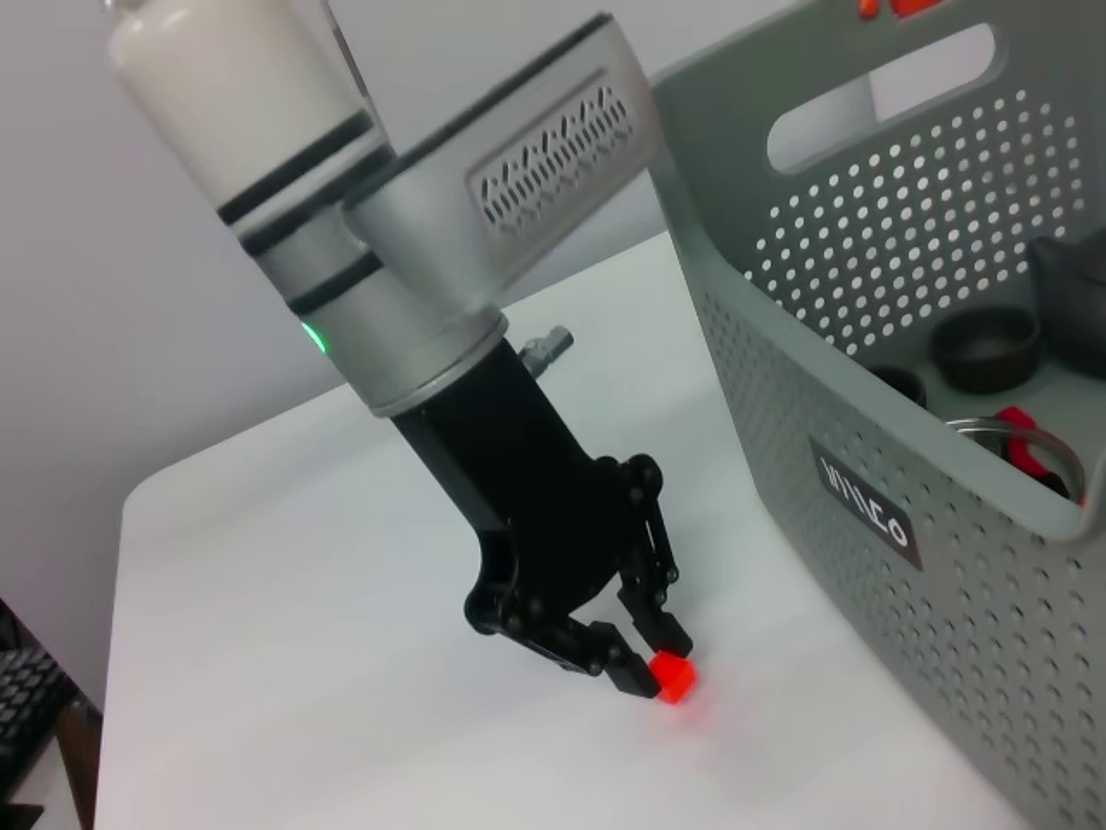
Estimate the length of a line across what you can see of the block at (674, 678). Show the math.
Physical span ≈ 2.1 cm
Opposite edges: (667, 652), (682, 702)
Span in pixels = sqrt((682 - 667)^2 + (702 - 652)^2) = 52 px
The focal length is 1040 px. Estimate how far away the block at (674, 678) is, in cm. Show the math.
Depth = focal length * physical span / span in pixels = 1040 * 2.1 / 52 = 42.0 cm
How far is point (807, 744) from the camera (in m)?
0.377
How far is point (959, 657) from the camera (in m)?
0.301
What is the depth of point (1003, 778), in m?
0.317
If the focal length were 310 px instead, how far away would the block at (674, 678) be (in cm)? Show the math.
Depth = focal length * physical span / span in pixels = 310 * 2.1 / 52 = 12.5 cm
